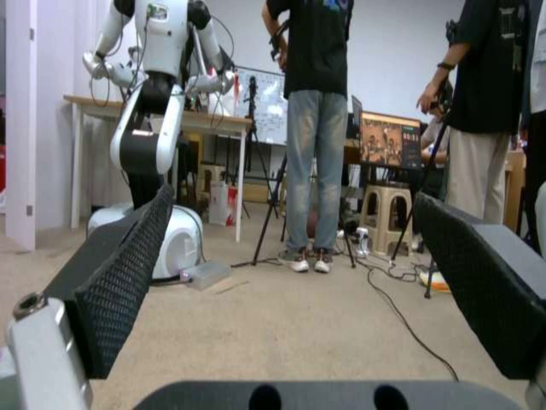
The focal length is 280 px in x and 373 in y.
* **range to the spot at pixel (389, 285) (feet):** 4.9
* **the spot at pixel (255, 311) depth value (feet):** 3.6
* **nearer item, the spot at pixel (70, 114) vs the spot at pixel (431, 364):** spot at pixel (431, 364)
